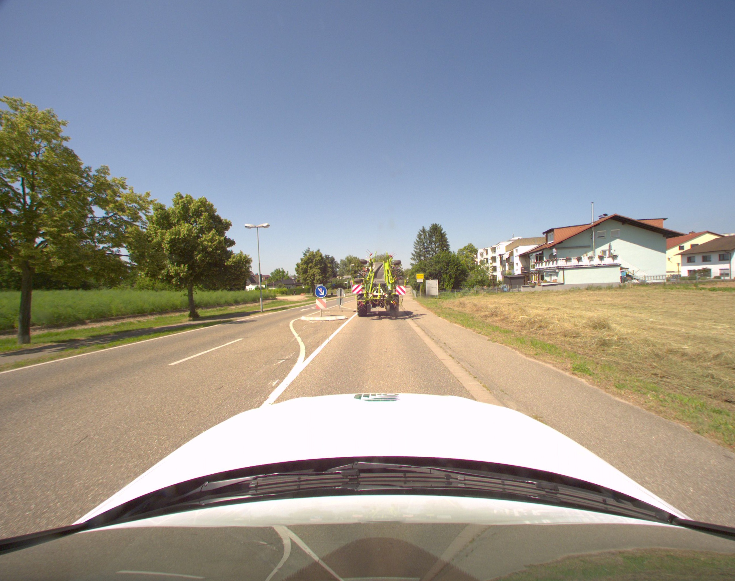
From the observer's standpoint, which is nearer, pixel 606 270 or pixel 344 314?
pixel 344 314

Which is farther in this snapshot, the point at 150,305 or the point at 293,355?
the point at 150,305

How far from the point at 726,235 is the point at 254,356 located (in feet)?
329

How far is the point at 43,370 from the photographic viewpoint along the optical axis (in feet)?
18.3

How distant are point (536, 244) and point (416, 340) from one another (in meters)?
52.5

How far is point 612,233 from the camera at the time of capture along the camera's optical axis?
36215mm

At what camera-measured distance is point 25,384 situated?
15.6 ft

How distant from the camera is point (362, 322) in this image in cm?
1304

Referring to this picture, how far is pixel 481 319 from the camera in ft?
41.0

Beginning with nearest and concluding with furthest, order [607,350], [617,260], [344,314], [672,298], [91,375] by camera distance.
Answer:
[91,375], [607,350], [344,314], [672,298], [617,260]

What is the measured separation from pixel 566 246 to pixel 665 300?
65.3 feet

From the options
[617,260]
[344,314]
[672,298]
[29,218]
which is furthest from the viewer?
[617,260]

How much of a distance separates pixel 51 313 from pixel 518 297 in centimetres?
3605

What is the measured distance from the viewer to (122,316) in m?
20.7

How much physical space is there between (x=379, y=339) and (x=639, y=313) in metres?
15.5

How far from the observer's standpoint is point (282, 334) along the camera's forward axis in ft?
32.1

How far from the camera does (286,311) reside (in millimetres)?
20497

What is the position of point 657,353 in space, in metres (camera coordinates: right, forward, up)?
(6.48, 6.26, -1.46)

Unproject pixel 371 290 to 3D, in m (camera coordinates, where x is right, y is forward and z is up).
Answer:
(-0.06, 15.23, -0.07)

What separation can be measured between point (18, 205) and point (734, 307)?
33.8 m

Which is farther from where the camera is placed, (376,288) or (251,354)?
(376,288)

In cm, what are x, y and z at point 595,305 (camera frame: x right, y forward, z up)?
(1511, 1863, -113)

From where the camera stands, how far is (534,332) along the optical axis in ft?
30.9
